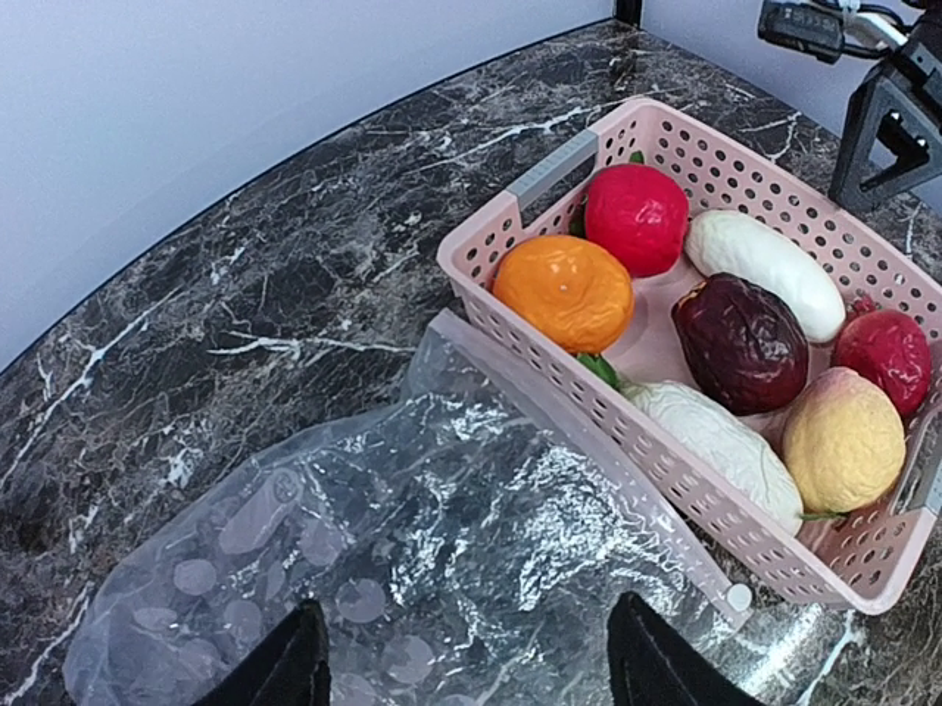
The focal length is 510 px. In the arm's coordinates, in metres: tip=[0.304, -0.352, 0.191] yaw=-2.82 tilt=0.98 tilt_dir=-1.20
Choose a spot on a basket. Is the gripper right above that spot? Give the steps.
Basket: pixel (855, 562)
Going straight down, the gripper lands at: (496, 630)
Gap right in the picture: about 0.188 m
Gap up in the picture: about 0.004 m
Picture right, in the arm's axes = (cos(yaw), sin(yaw)) = (cos(-2.82), sin(-2.82)) = (-0.949, -0.316)
Picture up, in the arm's axes = (-sin(yaw), cos(yaw)) = (0.316, -0.949)
Move = gap right * picture right + gap up * picture up = 0.188 * (-0.949, -0.316) + 0.004 * (0.316, -0.949) = (-0.177, -0.063) m
Target = tip + move = (0.304, -0.352) + (-0.177, -0.063) = (0.127, -0.415) m
Length of the move = sqrt((-0.177)^2 + (-0.063)^2) = 0.188 m
Lined up (within 0.02 m)? 0.188 >= 0.02, so no
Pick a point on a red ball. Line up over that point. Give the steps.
Red ball: pixel (636, 206)
Going straight down, the gripper lands at: (496, 630)
Gap right in the picture: about 0.100 m
Gap up in the picture: about 0.226 m
Picture right, in the arm's axes = (cos(yaw), sin(yaw)) = (cos(-2.82), sin(-2.82)) = (-0.949, -0.316)
Picture up, in the arm's axes = (-sin(yaw), cos(yaw)) = (0.316, -0.949)
Move = gap right * picture right + gap up * picture up = 0.100 * (-0.949, -0.316) + 0.226 * (0.316, -0.949) = (-0.023, -0.246) m
Target = tip + move = (0.304, -0.352) + (-0.023, -0.246) = (0.281, -0.598) m
Length of the move = sqrt((-0.023)^2 + (-0.246)^2) = 0.247 m
Lined up already (within 0.02 m)? 0.247 >= 0.02, so no
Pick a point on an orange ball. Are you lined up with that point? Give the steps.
Orange ball: pixel (564, 283)
Going straight down, the gripper lands at: (496, 630)
Gap right in the picture: about 0.048 m
Gap up in the picture: about 0.179 m
Picture right, in the arm's axes = (cos(yaw), sin(yaw)) = (cos(-2.82), sin(-2.82)) = (-0.949, -0.316)
Picture up, in the arm's axes = (-sin(yaw), cos(yaw)) = (0.316, -0.949)
Move = gap right * picture right + gap up * picture up = 0.048 * (-0.949, -0.316) + 0.179 * (0.316, -0.949) = (0.011, -0.185) m
Target = tip + move = (0.304, -0.352) + (0.011, -0.185) = (0.315, -0.537) m
Length of the move = sqrt(0.011^2 + (-0.185)^2) = 0.185 m
Lined up (within 0.02 m)? 0.185 >= 0.02, so no
